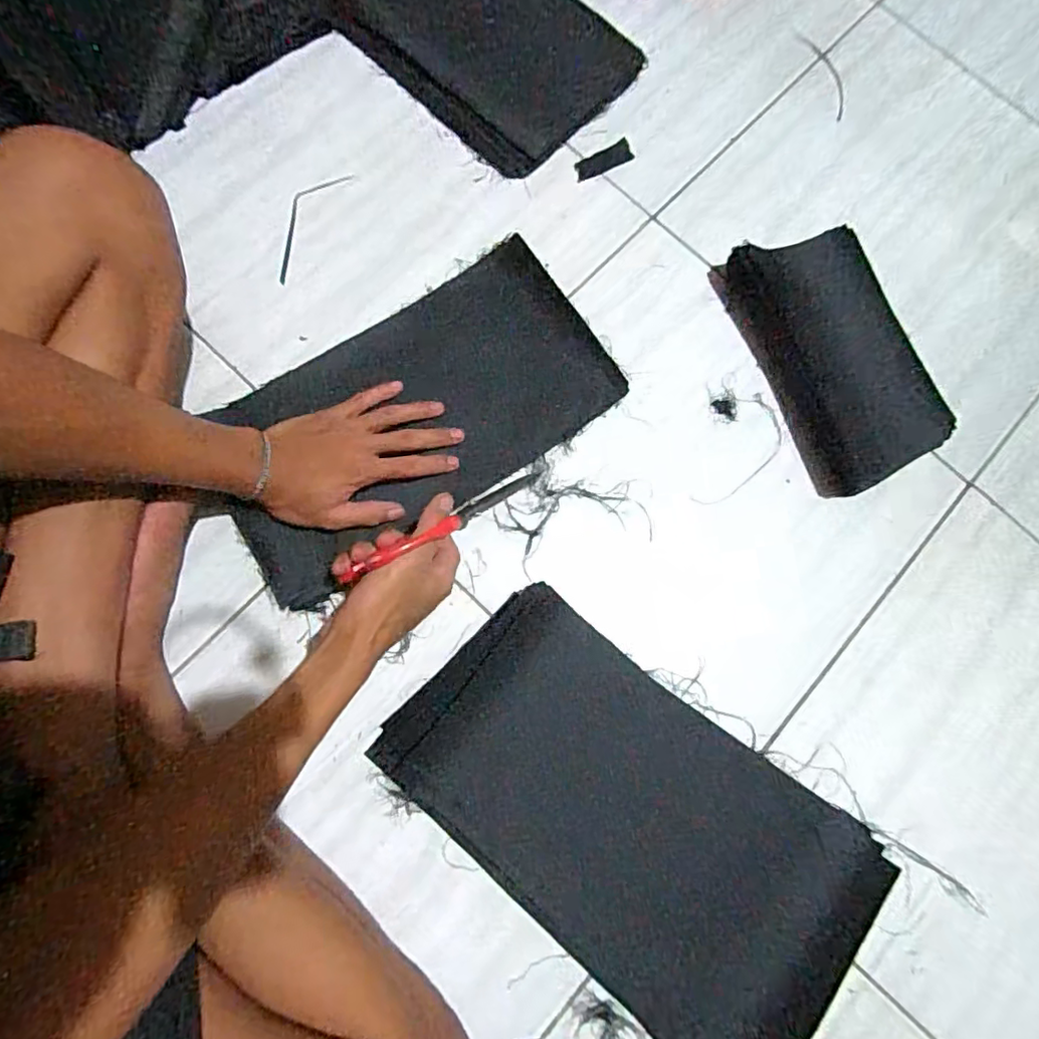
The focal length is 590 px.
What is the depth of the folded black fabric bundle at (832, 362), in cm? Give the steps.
Edges: (746, 243), (871, 487)
True size ≈ 25.7 cm
Size in pixels = sqrt((871 - 746)^2 + (487 - 243)^2) = 274 px
Depth = focal length * true size / size in pixels = 590 * 25.7 / 274 = 55.3 cm
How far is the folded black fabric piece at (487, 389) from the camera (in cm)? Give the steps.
Edges: (235, 526), (585, 322)
True size ≈ 35.6 cm
Size in pixels = sqrt((585 - 235)^2 + (526 - 322)^2) = 405 px
Depth = focal length * true size / size in pixels = 590 * 35.6 / 405 = 51.9 cm
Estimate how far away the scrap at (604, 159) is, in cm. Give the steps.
Edges: (576, 174), (630, 147)
True size ≈ 6.2 cm
Size in pixels = sqrt((630 - 576)^2 + (174 - 147)^2) = 60 px
Depth = focal length * true size / size in pixels = 590 * 6.2 / 60 = 61.0 cm
